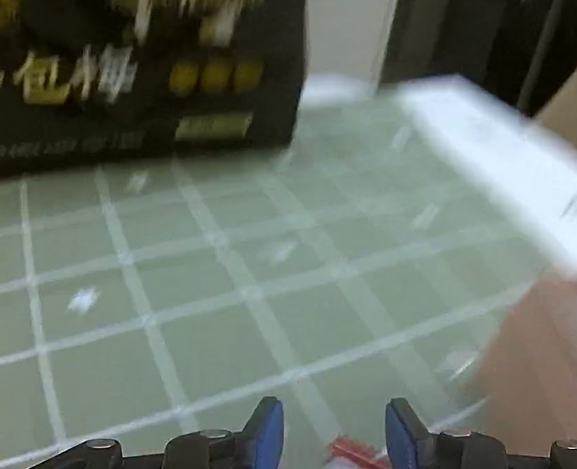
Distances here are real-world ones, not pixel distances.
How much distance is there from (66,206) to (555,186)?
1.110 ft

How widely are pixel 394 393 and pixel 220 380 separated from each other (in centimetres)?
7.2

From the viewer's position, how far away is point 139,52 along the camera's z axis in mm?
284

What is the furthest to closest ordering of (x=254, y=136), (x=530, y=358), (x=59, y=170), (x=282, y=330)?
(x=254, y=136) > (x=59, y=170) > (x=282, y=330) > (x=530, y=358)

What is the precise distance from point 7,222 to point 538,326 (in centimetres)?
27.0

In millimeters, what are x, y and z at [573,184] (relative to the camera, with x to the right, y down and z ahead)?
(220, -44, 361)

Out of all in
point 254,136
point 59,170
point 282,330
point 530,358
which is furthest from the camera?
point 254,136

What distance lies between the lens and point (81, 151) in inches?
11.75

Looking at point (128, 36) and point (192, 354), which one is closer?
point (192, 354)

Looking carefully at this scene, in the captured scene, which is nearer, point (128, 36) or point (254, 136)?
point (128, 36)

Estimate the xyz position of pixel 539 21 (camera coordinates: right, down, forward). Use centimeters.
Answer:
(98.2, -88.5, 179.1)

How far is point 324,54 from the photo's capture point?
3.871 ft

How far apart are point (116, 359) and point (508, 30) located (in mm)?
2041

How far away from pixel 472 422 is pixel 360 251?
0.11 metres

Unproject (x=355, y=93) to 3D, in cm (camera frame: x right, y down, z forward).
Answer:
(5.5, -12.0, 42.8)

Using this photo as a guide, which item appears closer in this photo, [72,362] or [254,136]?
[72,362]

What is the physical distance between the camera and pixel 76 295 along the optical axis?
227mm

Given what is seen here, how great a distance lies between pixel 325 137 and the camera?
0.37 meters

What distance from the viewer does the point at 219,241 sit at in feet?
0.88

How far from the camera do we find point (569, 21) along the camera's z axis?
1.75m

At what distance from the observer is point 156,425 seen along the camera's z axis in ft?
0.59

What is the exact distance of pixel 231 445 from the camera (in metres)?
0.10

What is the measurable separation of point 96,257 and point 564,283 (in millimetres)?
213
